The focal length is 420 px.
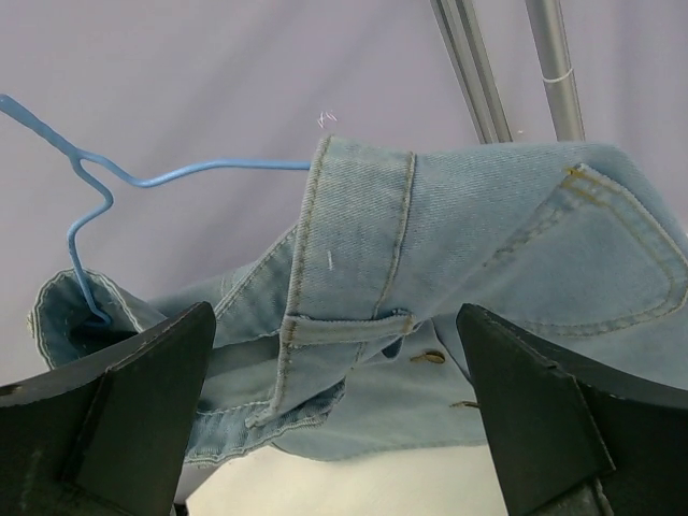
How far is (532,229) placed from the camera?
191mm

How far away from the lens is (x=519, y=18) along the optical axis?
42.2 cm

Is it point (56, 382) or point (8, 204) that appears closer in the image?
point (56, 382)

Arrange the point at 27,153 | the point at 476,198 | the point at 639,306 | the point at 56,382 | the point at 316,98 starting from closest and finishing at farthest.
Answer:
the point at 56,382
the point at 476,198
the point at 639,306
the point at 27,153
the point at 316,98

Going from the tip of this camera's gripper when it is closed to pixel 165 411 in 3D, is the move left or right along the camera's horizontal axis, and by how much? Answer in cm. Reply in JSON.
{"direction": "left", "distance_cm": 4.5}

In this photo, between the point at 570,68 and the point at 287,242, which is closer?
the point at 287,242

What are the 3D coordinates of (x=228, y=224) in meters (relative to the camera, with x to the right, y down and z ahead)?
(-0.129, -0.042, 0.463)

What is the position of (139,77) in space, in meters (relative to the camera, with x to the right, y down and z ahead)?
(-0.177, -0.158, 0.355)

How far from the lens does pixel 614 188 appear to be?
0.173 m

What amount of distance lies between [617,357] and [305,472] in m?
0.411

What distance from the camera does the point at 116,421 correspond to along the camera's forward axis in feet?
0.277

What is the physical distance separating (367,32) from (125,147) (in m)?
0.269

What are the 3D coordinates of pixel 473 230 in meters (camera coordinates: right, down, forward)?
(0.054, -0.013, 0.177)

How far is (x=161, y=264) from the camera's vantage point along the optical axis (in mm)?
446

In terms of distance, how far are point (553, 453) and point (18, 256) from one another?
1.457ft

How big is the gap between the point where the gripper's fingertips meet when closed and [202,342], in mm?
47

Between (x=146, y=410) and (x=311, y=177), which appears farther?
(x=311, y=177)

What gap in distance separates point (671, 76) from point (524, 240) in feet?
0.928

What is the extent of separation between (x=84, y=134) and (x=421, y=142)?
37.9 centimetres

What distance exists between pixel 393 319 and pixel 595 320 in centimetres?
13.4

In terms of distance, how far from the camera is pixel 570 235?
19.5 centimetres

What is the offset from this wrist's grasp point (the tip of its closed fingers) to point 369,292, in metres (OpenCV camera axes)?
(0.012, -0.006, 0.032)

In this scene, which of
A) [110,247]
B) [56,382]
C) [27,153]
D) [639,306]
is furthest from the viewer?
[110,247]

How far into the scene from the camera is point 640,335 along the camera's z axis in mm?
241

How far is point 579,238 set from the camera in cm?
19.6

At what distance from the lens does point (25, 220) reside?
0.362m

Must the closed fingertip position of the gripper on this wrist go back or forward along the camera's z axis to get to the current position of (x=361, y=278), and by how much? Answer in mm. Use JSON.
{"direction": "forward", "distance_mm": 29}
